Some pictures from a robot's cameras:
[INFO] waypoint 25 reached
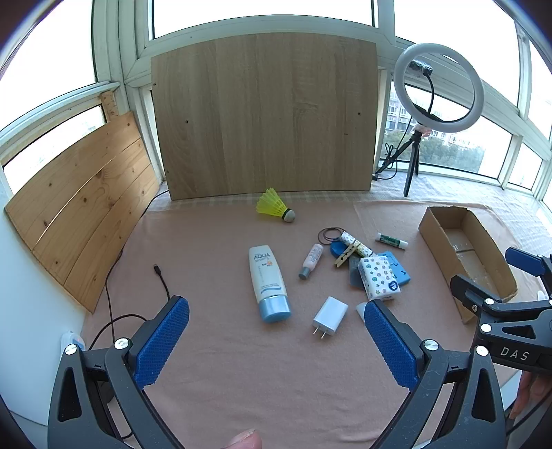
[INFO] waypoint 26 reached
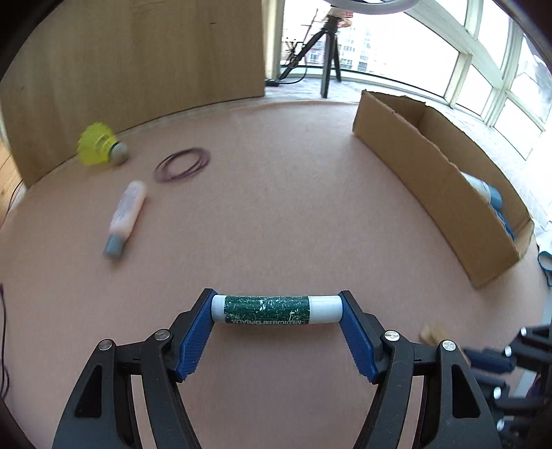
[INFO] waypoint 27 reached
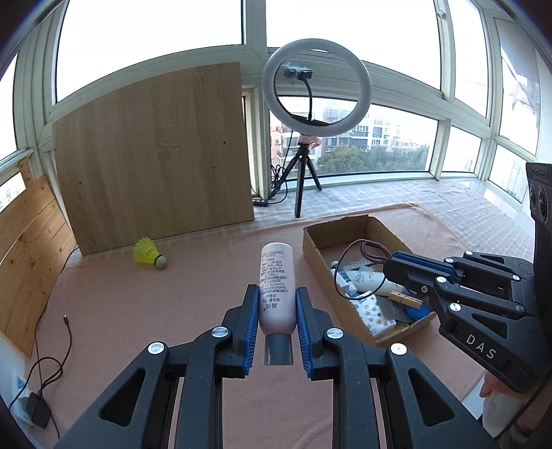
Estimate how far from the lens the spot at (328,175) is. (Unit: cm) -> 74.3 cm.
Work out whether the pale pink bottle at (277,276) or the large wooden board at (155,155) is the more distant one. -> The large wooden board.
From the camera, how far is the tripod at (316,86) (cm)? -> 47.6 cm.
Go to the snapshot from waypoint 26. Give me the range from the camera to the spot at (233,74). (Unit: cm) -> 27.3 cm.
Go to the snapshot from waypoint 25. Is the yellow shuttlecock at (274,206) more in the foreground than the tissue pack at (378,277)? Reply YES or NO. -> NO.
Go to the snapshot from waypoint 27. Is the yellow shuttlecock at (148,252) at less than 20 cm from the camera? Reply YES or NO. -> NO.
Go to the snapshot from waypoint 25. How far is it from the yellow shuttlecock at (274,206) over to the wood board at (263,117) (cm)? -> 21.1 cm.
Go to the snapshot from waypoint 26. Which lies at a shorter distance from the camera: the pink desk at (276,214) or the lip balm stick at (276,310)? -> The lip balm stick.
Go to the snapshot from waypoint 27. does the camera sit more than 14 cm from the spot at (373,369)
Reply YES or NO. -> NO.
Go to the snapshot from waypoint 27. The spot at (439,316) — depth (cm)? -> 8.5 cm.
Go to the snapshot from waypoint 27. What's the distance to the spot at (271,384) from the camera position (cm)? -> 23.5 cm.
